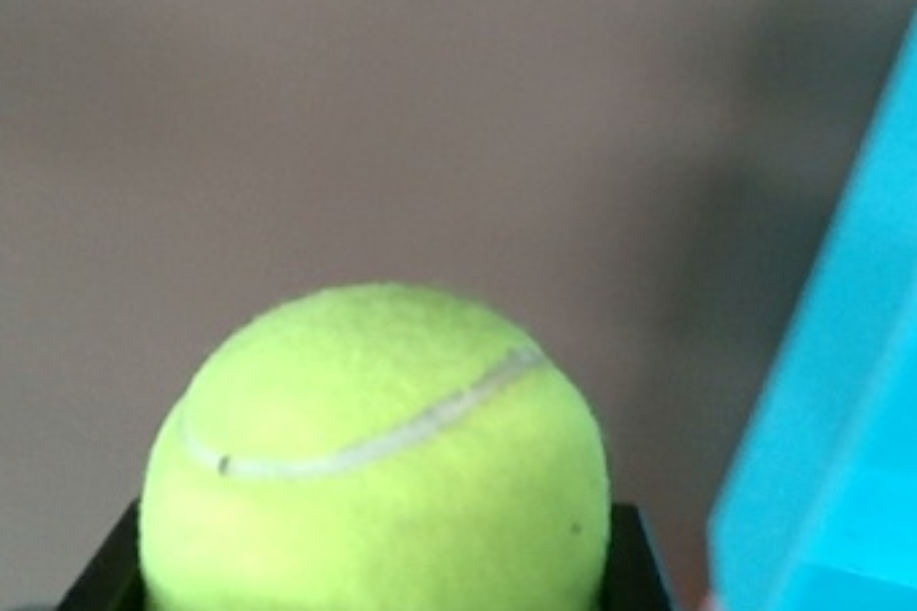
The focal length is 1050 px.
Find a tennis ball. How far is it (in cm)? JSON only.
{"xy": [380, 493], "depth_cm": 12.4}
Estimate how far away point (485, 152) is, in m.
0.399
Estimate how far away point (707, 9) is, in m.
0.375
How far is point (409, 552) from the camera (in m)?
0.122
